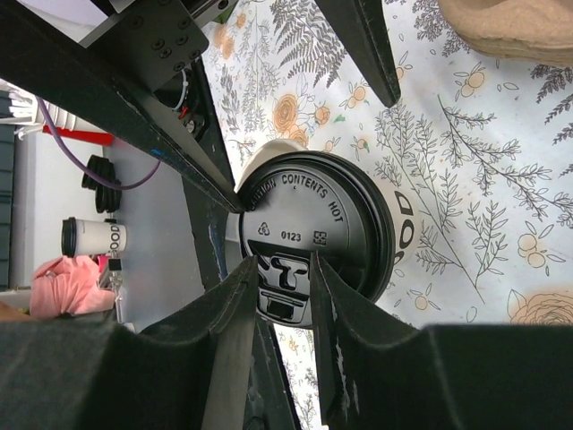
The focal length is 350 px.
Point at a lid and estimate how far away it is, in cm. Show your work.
Position in the image: (311, 202)
Edges: (244, 256), (388, 212)
Size in the image = √((388 - 244)² + (256 - 212)²) = 151 px
Real size ≈ 7.5 cm
Depth = focal length · real size / size in the image = 350 · 7.5 / 151 = 17.4 cm
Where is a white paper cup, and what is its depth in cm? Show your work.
Position in the image: (84, 237)
Edges: (94, 221), (94, 254)
Size in the image = 254 - 221 = 33 px
Real size ≈ 7.3 cm
Depth = focal length · real size / size in the image = 350 · 7.3 / 33 = 77.4 cm
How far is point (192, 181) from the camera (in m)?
0.155
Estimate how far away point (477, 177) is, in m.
0.218
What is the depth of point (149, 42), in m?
0.151
